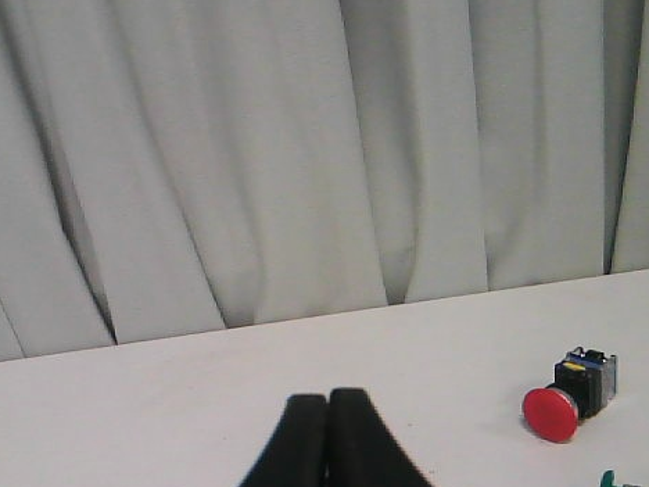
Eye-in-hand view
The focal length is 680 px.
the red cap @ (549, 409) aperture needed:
3.3 centimeters.
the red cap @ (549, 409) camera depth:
43.8 centimeters.
